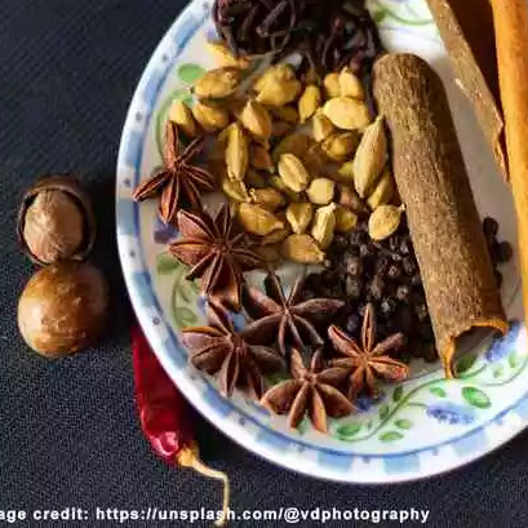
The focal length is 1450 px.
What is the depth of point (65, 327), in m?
0.415
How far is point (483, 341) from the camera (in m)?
0.424
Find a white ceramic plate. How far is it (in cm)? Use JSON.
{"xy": [493, 364], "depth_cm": 42.2}
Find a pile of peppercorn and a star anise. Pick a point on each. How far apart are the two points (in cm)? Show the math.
Pile of peppercorn: at (386, 284), depth ≈ 42.2 cm
Star anise: at (214, 254), depth ≈ 41.6 cm
Difference across the image ≈ 5.0 cm
Depth difference = 42.2 - 41.6 = 0.6 cm
Distance = √(difference across the image² + depth difference²) = √(5.0² + 0.6²) = 5.0 cm
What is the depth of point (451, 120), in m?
0.428
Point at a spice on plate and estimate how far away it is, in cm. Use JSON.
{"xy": [527, 156], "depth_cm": 40.3}
